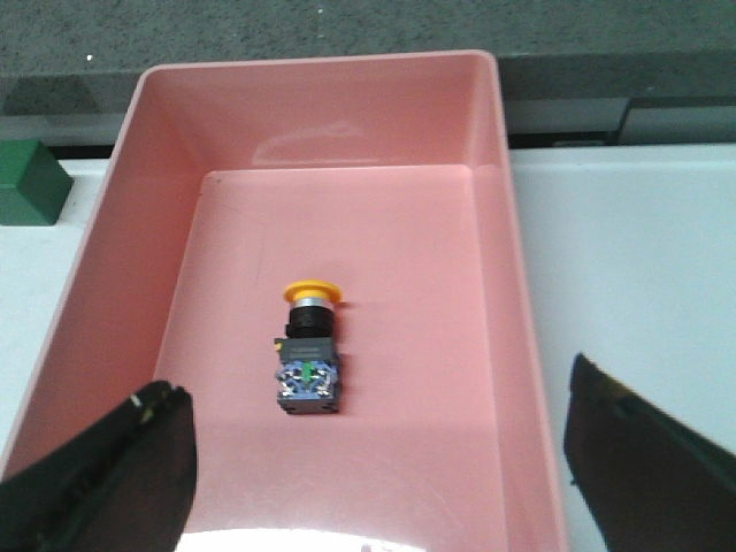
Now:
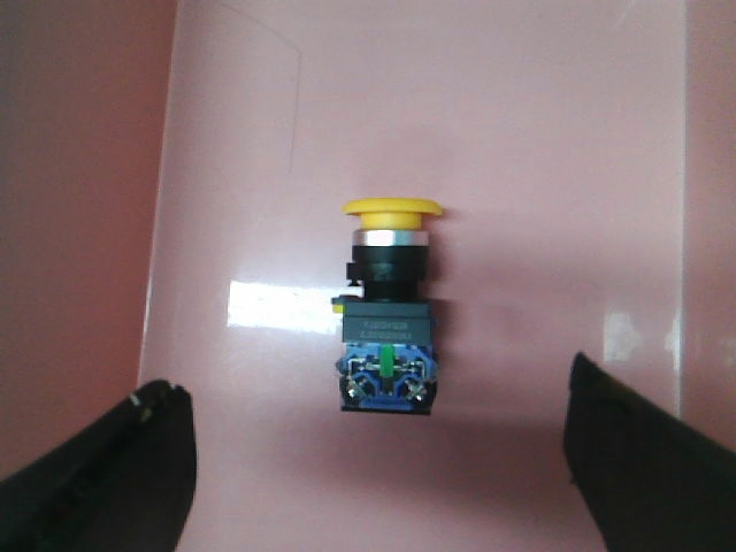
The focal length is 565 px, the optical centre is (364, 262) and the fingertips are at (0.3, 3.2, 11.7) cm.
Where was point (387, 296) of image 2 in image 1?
[307, 335]
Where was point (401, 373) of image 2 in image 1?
[315, 379]
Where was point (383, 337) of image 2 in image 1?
[304, 357]
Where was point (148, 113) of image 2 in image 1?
[175, 258]
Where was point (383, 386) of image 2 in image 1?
[303, 387]
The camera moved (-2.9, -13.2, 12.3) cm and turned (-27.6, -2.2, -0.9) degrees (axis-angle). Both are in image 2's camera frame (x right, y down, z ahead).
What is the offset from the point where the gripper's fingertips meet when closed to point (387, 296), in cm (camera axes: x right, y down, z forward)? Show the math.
In image 1: (307, 335)
Lens distortion: small
Without the rotation = (307, 335) rotated by (27.6, 2.2, 0.9) degrees = (328, 53)
Parallax in y = 53 − 296 = -243 px
Pixels from centre = 53 − 262 = -209 px
Depth = (focal length × move down − pixels from centre × move ahead) ÷ parallax = (565 × (-13.2) − (-209) × 12.3) ÷ (-243) = (-7458 − (-2570.7)) ÷ (-243) = -4887.3 ÷ (-243) = 20.1 cm
Right of the camera = (x − centre x) × depth ÷ focal length = (387 − 364) × 20.1 ÷ 565 = 0.8 cm
Down from the camera = (y − centre y) × depth ÷ focal length = (296 − 262) × 20.1 ÷ 565 = 1.2 cm
Offset = (right, down, depth) − fingertips = (0.8, 1.2, 20.1) − (0.3, 3.2, 11.7) = (0.5, -2.0, 8.4) cm
Between the fingers? no
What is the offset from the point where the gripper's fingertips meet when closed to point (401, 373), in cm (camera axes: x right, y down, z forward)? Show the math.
In image 1: (315, 379)
Lens distortion: small
Without the rotation = (315, 379) rotated by (27.6, 2.2, 0.9) degrees = (337, 100)
Parallax in y = 100 − 373 = -273 px
Pixels from centre = 100 − 262 = -162 px
Depth = (focal length × move down − pixels from centre × move ahead) ÷ parallax = (565 × (-13.2) − (-162) × 12.3) ÷ (-273) = (-7458 − (-1992.6)) ÷ (-273) = -5465.4 ÷ (-273) = 20.0 cm
Right of the camera = (x − centre x) × depth ÷ focal length = (401 − 364) × 20.0 ÷ 565 = 1.3 cm
Down from the camera = (y − centre y) × depth ÷ focal length = (373 − 262) × 20.0 ÷ 565 = 3.9 cm
Offset = (right, down, depth) − fingertips = (1.3, 3.9, 20.0) − (0.3, 3.2, 11.7) = (1.0, 0.7, 8.3) cm
Between the fingers? no
